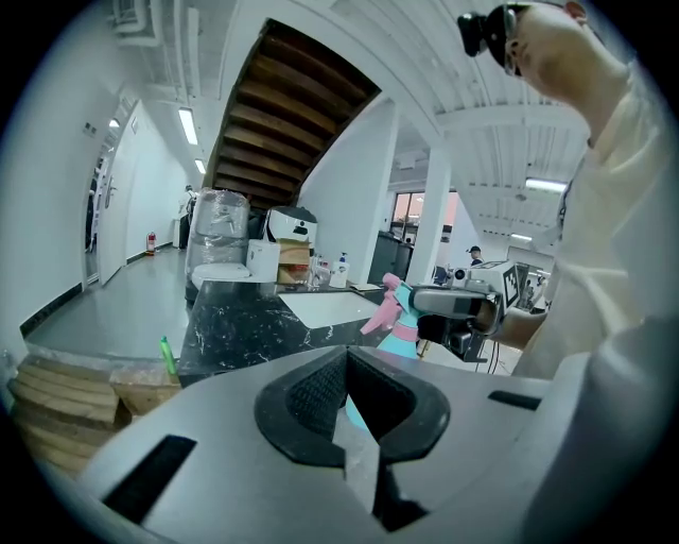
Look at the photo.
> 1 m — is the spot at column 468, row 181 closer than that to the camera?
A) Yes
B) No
B
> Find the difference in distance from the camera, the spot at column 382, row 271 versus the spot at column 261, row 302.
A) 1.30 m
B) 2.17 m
A
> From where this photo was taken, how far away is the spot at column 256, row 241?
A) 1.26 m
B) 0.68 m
A
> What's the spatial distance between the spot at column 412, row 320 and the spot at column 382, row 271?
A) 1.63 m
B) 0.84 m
A
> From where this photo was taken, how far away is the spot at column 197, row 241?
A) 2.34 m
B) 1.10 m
B
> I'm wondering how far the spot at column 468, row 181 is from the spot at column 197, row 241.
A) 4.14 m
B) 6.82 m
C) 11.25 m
A
